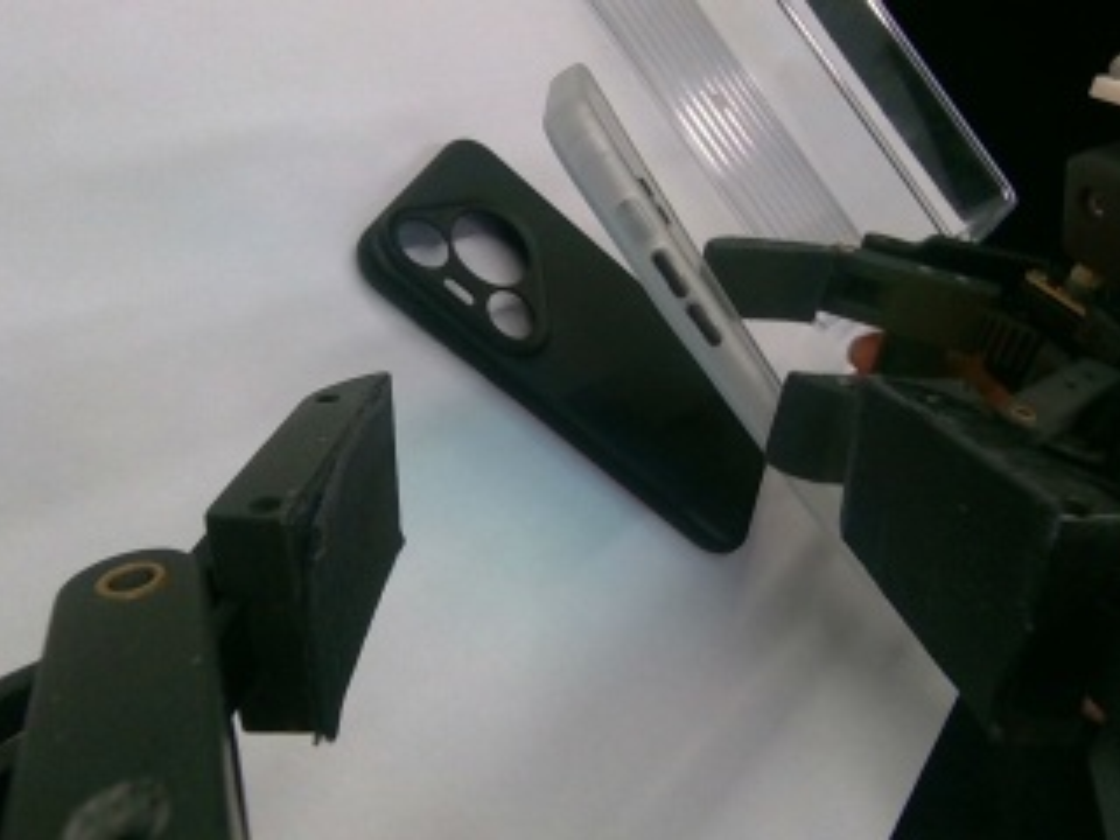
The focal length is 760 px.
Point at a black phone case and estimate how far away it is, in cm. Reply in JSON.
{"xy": [586, 355], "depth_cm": 25.8}
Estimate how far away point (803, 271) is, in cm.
22.5
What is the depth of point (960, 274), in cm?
22.7
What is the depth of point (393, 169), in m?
0.26
